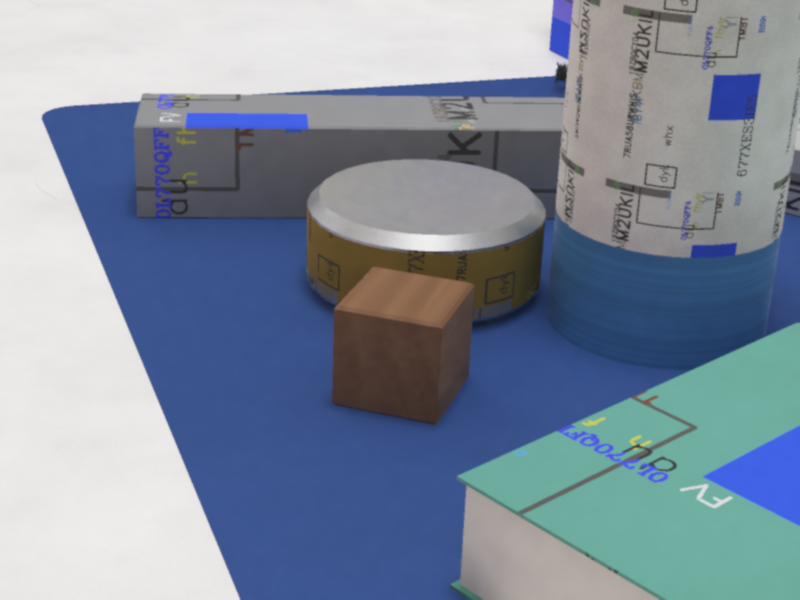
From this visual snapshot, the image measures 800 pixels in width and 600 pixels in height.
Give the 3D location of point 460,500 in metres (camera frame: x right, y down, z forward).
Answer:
(0.017, 0.055, 0.410)

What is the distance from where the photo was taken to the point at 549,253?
1.889 feet

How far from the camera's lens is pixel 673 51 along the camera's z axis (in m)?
0.446

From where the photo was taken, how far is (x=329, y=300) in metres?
0.517

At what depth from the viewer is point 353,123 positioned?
1.932 feet

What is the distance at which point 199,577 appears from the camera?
0.373 m

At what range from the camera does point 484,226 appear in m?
0.503

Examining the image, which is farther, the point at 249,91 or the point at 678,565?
the point at 249,91

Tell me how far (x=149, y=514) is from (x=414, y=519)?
0.071 metres

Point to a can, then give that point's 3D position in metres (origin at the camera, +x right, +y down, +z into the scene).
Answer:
[428, 231], at (0.010, -0.023, 0.497)

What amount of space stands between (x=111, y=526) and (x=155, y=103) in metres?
0.254

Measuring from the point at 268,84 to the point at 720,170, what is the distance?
362 millimetres

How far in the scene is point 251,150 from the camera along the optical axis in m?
0.585

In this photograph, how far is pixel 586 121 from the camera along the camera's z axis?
474 mm

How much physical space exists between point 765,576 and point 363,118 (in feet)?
1.035

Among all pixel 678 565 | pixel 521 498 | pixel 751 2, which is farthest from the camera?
pixel 751 2

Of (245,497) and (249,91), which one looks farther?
(249,91)

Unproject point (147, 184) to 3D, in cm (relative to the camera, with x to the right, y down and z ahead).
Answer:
(-10.0, -4.6, 58.7)
